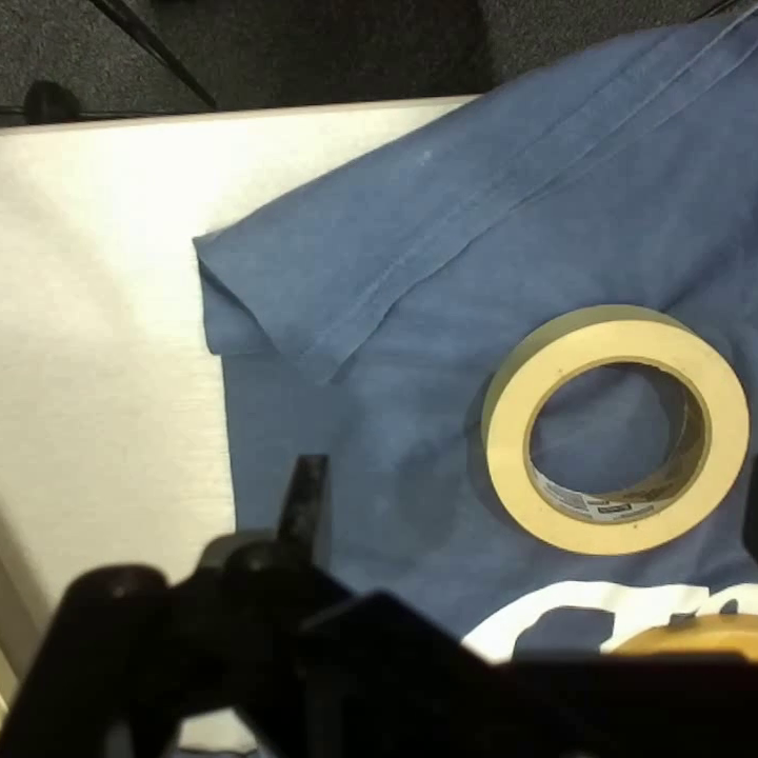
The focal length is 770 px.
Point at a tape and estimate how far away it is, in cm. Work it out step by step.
Pixel: (618, 522)
Opposite edges: (482, 430), (747, 430)
Apparent size = 747 − 482 = 265 px
True size ≈ 11.4 cm
Depth = focal length × true size ÷ apparent size = 770 × 11.4 ÷ 265 = 33.1 cm
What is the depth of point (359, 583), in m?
0.394
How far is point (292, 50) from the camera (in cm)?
105.8
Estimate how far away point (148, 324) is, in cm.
36.1
